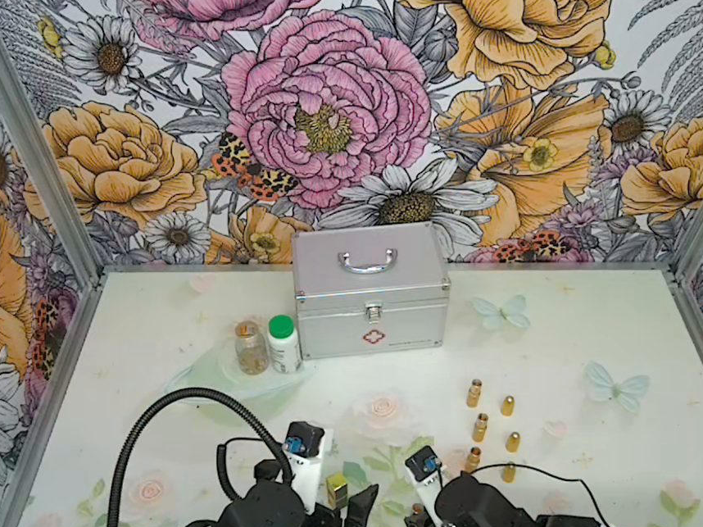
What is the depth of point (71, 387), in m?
1.064
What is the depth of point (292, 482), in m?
0.641
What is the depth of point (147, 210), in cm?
117.5
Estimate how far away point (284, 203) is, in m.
1.162
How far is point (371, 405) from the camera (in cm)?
104.3
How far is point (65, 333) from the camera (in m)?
1.199
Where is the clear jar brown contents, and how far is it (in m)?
(251, 352), 1.055 m
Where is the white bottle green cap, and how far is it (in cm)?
(283, 329), 101.7 cm
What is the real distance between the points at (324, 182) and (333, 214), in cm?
7.7
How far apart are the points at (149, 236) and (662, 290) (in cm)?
101.4
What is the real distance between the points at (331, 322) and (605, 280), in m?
0.591
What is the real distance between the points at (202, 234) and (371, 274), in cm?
39.4
